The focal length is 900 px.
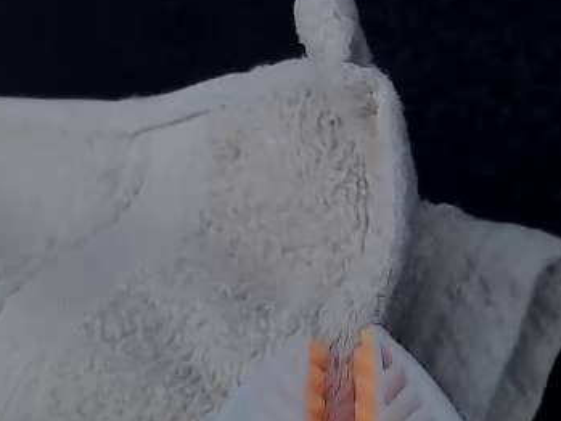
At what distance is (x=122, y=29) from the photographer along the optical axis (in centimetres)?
24.4

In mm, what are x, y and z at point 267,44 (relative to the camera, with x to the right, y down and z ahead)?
(-3, -41, 216)

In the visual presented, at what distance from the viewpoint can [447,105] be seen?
18.6 centimetres

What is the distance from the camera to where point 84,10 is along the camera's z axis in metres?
0.256

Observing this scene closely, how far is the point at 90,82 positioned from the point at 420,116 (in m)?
0.101

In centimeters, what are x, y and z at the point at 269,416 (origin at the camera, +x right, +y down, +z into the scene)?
(-0.2, 2.6, 10.9)

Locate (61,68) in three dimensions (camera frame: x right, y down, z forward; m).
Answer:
(-0.065, -0.042, 0.252)

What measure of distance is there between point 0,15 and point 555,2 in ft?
0.604

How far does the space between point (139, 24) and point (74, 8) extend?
31 millimetres

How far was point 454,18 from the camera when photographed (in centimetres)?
19.2

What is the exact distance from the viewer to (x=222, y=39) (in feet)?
0.734

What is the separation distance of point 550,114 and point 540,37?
0.019 m

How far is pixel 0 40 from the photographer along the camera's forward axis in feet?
0.899

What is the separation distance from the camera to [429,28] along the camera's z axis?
0.638 feet

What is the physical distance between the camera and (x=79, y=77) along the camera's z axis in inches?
9.72

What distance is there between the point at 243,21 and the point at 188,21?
18 mm

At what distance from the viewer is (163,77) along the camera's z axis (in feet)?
0.753

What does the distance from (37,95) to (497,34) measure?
13.8 cm
